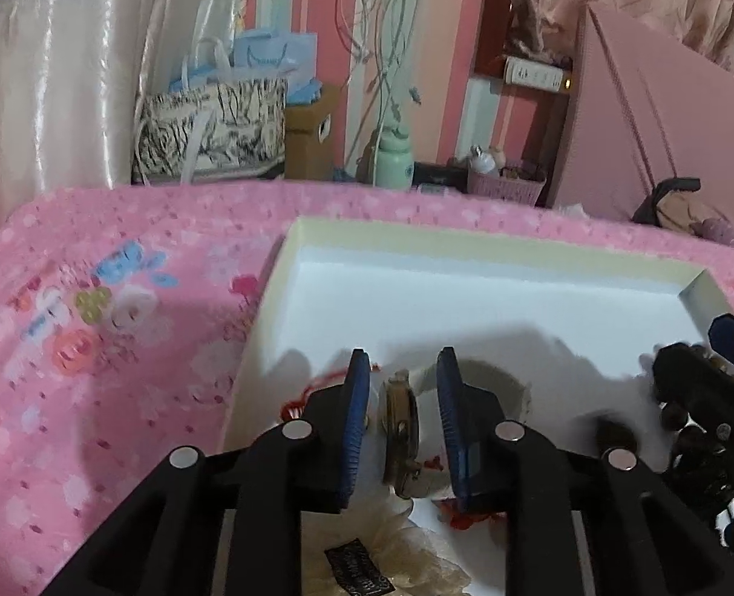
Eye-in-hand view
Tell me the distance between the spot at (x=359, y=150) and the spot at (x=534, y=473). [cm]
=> 96.0
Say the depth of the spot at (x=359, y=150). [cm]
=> 92.4
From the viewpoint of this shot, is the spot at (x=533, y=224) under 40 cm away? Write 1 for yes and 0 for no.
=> 1
